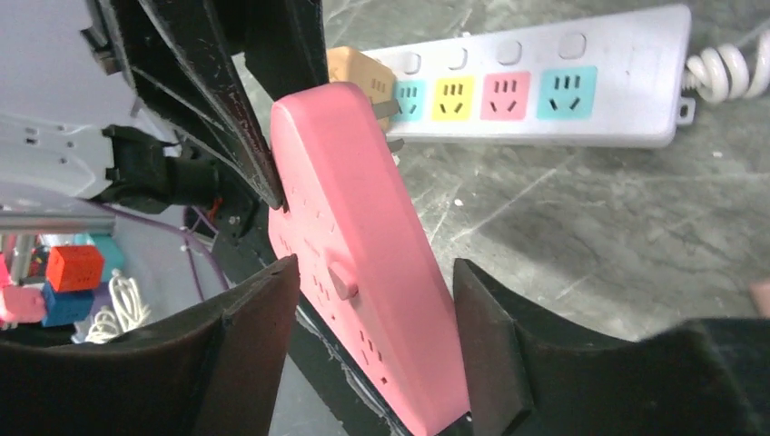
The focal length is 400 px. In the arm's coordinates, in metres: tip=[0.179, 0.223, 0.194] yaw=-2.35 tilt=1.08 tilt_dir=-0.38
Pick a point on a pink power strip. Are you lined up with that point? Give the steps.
Pink power strip: at (349, 226)
Spot straight below the gripper: (376, 265)
Offset right in the image ≈ 0.003 m
Offset up in the image ≈ 0.014 m
Image right, in the arm's axes = (cos(yaw), sin(yaw)) = (cos(-2.35), sin(-2.35)) = (-0.703, -0.711)
Image up, in the arm's axes = (-sin(yaw), cos(yaw)) = (0.711, -0.703)
Move = offset right × image right + offset up × image up = 0.003 × (-0.703, -0.711) + 0.014 × (0.711, -0.703) = (0.008, -0.012) m
New position = tip + move = (0.179, 0.223) + (0.008, -0.012) = (0.187, 0.211) m
Distance to move = √(0.008² + (-0.012)²) = 0.014 m
Lined up (within 0.02 m)? 0.014 < 0.02, so yes
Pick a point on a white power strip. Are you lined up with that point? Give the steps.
White power strip: at (573, 82)
Spot straight below the gripper: (376, 265)
Offset right in the image ≈ 0.041 m
Offset up in the image ≈ 0.114 m
Image right, in the arm's axes = (cos(yaw), sin(yaw)) = (cos(-2.35), sin(-2.35)) = (-0.703, -0.711)
Image up, in the arm's axes = (-sin(yaw), cos(yaw)) = (0.711, -0.703)
Move = offset right × image right + offset up × image up = 0.041 × (-0.703, -0.711) + 0.114 × (0.711, -0.703) = (0.052, -0.109) m
New position = tip + move = (0.179, 0.223) + (0.052, -0.109) = (0.231, 0.114) m
Distance to move = √(0.052² + (-0.109)²) = 0.121 m
Lined up (within 0.02 m)? 0.121 ≥ 0.02, so no
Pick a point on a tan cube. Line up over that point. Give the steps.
Tan cube: at (354, 68)
Spot straight below the gripper: (376, 265)
Offset right in the image ≈ -0.100 m
Offset up in the image ≈ 0.141 m
Image right, in the arm's axes = (cos(yaw), sin(yaw)) = (cos(-2.35), sin(-2.35)) = (-0.703, -0.711)
Image up, in the arm's axes = (-sin(yaw), cos(yaw)) = (0.711, -0.703)
Move = offset right × image right + offset up × image up = -0.100 × (-0.703, -0.711) + 0.141 × (0.711, -0.703) = (0.171, -0.028) m
New position = tip + move = (0.179, 0.223) + (0.171, -0.028) = (0.350, 0.195) m
Distance to move = √(0.171² + (-0.028)²) = 0.173 m
Lined up before the move (within 0.02 m)? 0.173 ≥ 0.02, so no
